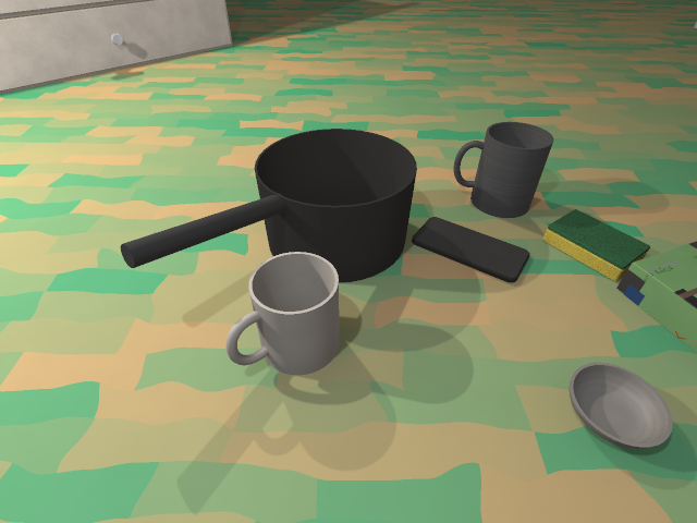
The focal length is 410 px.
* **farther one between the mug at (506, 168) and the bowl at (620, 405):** The mug
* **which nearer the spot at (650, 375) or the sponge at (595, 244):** The spot at (650, 375)
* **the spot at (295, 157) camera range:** 58.5 centimeters
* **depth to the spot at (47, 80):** 103.6 centimeters
